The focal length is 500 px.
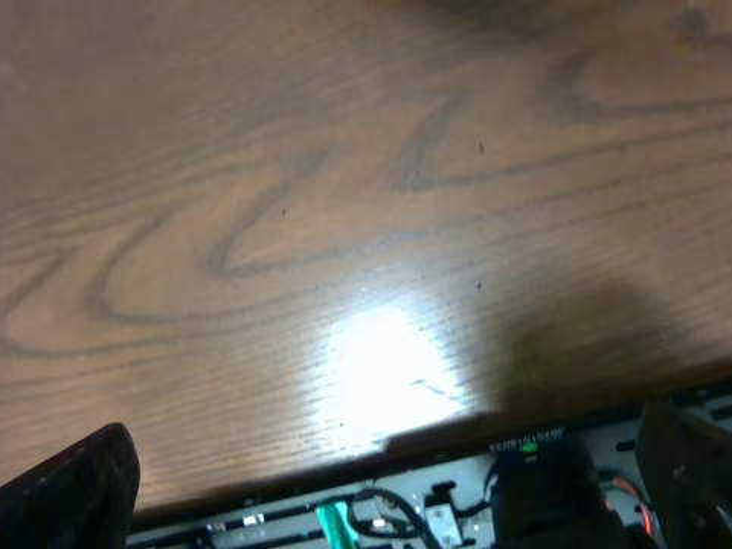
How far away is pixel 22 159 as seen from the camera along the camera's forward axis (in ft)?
1.108

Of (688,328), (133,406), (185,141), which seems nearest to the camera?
(688,328)

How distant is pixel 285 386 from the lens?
1.104ft

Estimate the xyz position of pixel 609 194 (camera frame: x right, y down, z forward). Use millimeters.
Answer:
(139, -46, 280)

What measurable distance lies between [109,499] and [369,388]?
0.252 metres

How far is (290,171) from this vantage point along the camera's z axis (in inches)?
12.17

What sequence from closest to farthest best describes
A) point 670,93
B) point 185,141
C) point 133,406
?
point 670,93 < point 185,141 < point 133,406

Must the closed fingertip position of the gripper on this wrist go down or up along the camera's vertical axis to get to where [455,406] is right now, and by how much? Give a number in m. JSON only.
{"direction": "down", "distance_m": 0.051}

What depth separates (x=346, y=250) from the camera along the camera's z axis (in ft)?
1.024

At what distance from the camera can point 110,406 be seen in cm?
36.2

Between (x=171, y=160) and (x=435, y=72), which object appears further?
(x=171, y=160)

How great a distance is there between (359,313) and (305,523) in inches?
5.99

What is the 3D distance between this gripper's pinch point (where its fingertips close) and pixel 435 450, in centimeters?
25.1

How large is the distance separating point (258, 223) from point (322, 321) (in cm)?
7.5

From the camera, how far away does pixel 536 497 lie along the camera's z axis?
10.03 inches

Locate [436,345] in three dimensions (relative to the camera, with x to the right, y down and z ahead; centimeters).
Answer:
(4.5, 4.5, 31.4)

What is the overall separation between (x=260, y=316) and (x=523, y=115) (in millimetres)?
206

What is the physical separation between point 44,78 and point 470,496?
381 mm

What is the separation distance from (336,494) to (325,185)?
0.203m

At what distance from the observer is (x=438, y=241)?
302mm

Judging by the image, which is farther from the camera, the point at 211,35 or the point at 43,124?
the point at 43,124

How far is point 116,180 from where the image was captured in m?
0.329

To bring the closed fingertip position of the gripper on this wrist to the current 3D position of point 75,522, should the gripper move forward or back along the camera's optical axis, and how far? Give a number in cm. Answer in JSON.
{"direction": "back", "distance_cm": 2.1}

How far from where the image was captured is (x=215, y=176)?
31.8 centimetres

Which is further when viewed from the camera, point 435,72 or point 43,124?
point 43,124

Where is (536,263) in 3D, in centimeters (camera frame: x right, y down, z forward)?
(10.2, -0.7, 29.4)

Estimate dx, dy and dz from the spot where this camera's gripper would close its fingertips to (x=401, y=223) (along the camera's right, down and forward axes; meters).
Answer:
(0.021, -0.066, 0.209)
